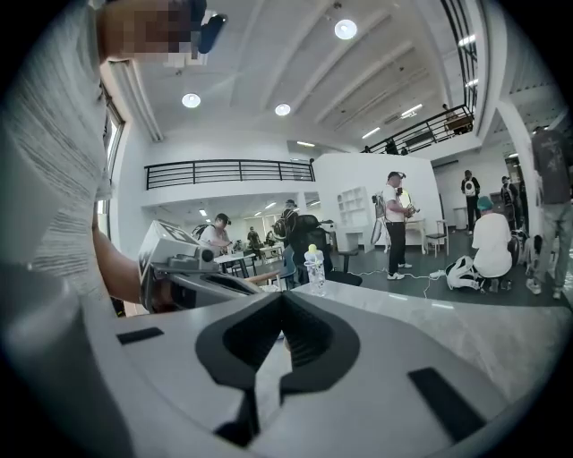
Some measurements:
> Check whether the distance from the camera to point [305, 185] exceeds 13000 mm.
no
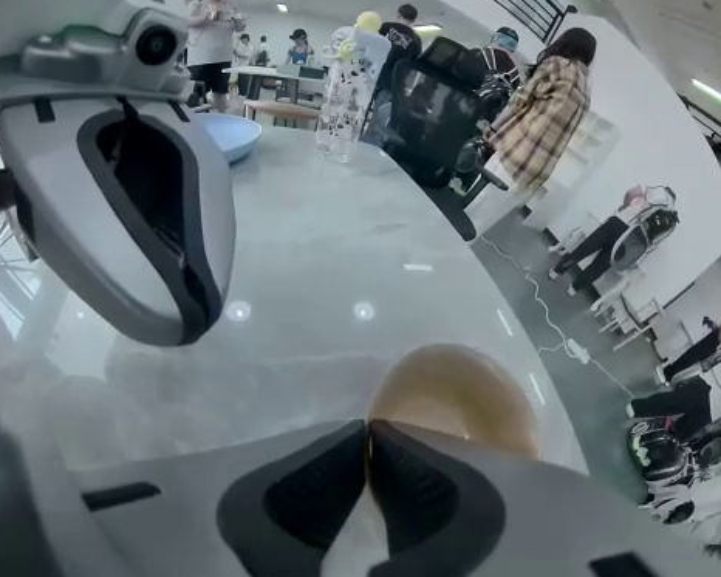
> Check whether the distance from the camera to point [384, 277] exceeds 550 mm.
no
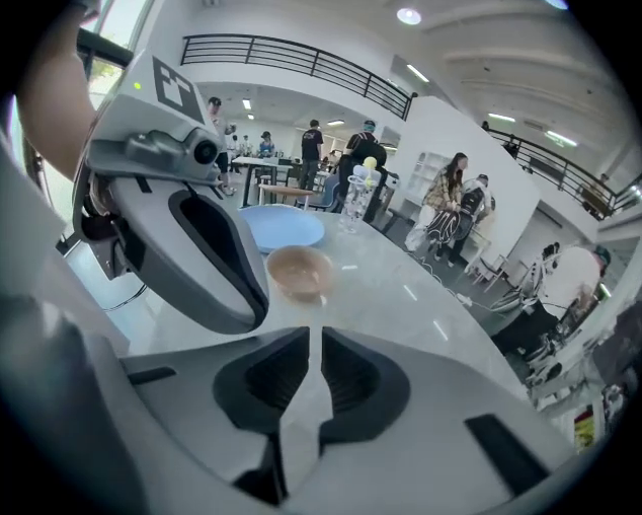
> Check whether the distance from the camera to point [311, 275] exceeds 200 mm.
yes
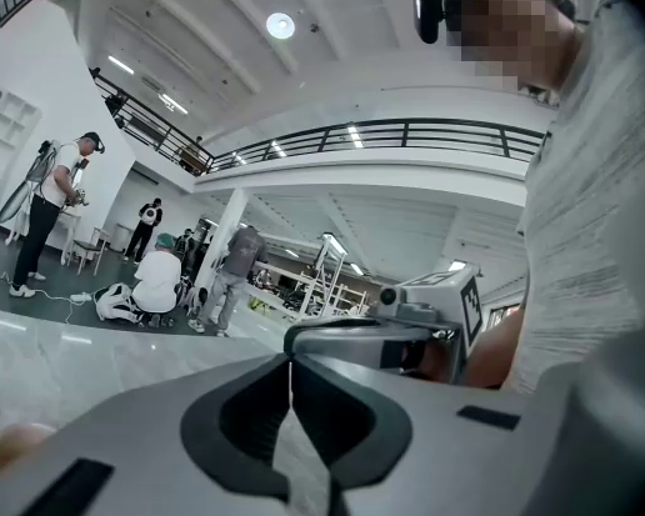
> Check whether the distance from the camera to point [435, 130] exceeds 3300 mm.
no
